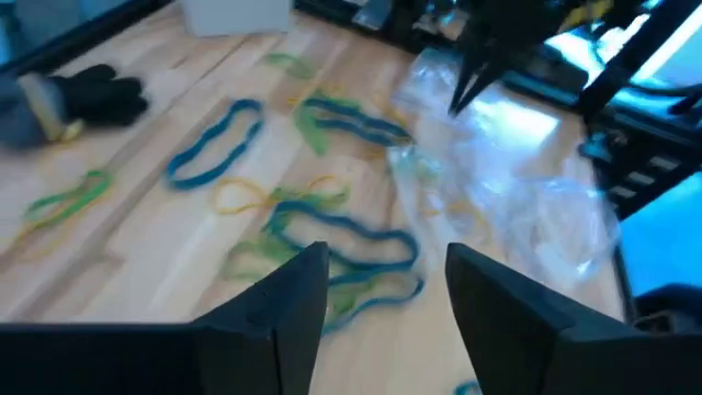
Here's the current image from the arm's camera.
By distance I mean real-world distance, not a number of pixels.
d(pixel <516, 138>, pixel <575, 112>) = 18.1 cm
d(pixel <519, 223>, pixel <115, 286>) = 42.8 cm
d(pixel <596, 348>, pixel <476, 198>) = 41.3 cm
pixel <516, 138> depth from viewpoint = 54.0 cm
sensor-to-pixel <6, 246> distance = 29.6 cm
